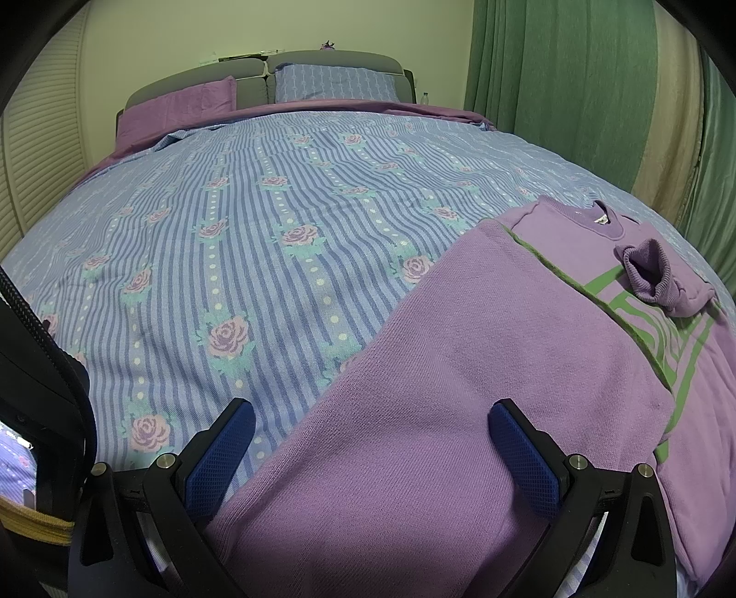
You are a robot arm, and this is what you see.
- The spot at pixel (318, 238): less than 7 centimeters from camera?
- No
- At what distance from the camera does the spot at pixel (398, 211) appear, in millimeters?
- About 173 millimeters
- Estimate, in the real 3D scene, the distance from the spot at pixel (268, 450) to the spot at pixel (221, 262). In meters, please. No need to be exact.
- About 0.10 meters
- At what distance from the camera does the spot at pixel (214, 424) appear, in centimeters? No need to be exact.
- About 8 centimeters
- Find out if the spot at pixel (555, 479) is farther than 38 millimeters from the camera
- Yes
